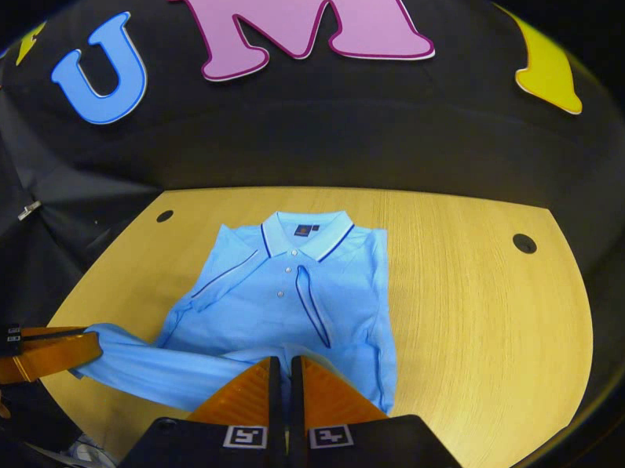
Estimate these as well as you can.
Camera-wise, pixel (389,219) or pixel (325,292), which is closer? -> pixel (325,292)
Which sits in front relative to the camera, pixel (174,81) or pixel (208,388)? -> pixel (208,388)
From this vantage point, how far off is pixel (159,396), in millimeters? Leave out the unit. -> 116
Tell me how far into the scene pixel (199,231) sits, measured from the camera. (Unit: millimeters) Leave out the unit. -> 546
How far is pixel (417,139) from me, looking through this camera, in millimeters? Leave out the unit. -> 402
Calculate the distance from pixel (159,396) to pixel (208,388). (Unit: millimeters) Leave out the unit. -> 43
